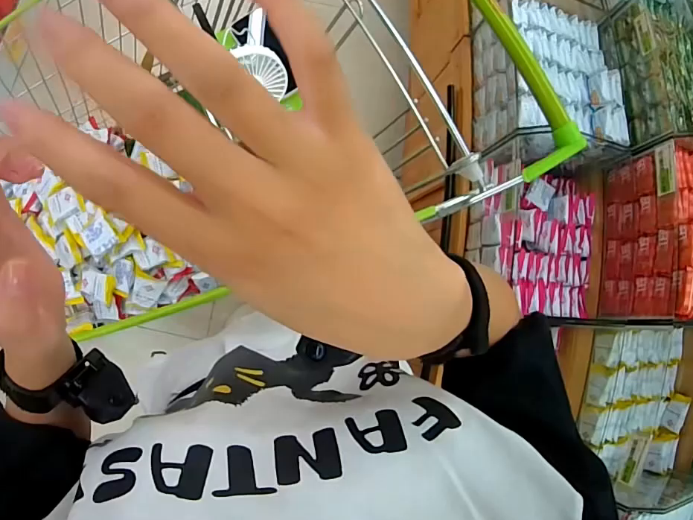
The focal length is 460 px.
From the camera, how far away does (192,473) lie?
0.706 ft

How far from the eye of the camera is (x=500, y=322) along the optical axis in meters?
0.305

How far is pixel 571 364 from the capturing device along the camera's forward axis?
78.6 centimetres

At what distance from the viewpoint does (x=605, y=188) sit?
0.777 m

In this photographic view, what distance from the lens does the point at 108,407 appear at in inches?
9.63

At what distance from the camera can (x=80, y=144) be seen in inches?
4.20

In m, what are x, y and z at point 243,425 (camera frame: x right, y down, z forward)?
(-0.056, 0.100, 0.255)

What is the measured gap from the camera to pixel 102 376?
0.249 m

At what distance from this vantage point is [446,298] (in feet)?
0.563

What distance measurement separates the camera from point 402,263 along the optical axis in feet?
0.500

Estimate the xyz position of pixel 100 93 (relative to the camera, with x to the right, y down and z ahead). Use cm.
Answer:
(-6.3, -4.2, 10.0)
